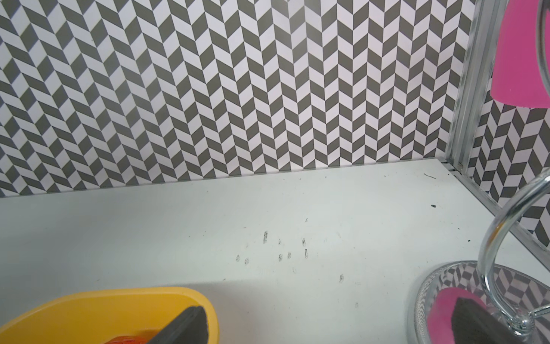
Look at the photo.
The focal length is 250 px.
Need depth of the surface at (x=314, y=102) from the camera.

434 millimeters from the camera.

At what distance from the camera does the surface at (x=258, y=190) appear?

Close to 433 millimeters.

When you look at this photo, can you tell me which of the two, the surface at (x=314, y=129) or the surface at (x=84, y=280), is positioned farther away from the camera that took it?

The surface at (x=314, y=129) sits farther back.

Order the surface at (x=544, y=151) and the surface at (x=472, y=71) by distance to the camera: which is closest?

The surface at (x=544, y=151) is the nearer one.

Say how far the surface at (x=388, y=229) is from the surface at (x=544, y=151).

I get 219 millimeters.

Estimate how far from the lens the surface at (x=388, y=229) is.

The depth is 323 millimeters.

